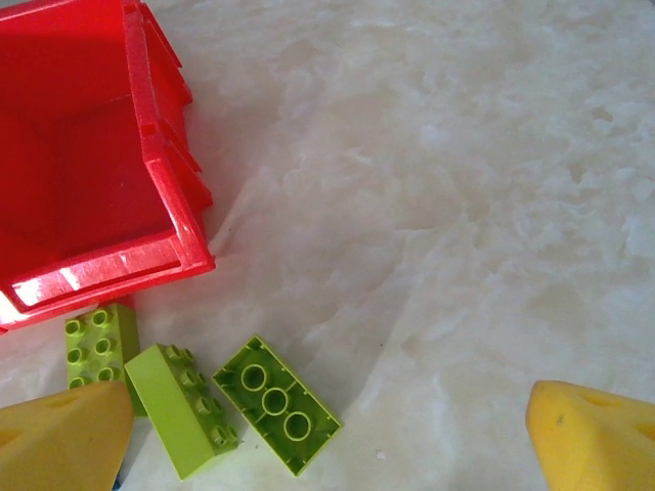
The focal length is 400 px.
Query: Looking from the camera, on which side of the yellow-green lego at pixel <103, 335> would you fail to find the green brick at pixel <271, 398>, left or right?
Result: left
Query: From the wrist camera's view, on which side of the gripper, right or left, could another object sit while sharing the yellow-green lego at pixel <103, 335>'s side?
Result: left
